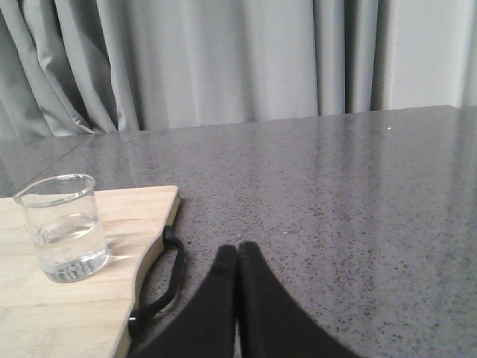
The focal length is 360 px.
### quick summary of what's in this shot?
A clear glass stands on a pale wooden board with a black handle, on a grey speckled tabletop with a light curtain behind and a dark gripper at the bottom edge.

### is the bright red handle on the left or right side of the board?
Right side, but it's black, not red

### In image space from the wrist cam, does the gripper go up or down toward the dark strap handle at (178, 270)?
down

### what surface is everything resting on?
A grey speckled tabletop

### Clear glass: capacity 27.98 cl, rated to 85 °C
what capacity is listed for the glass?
27.98 cl

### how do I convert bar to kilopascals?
Multiply by 100, since 1 bar is 100 kPa.

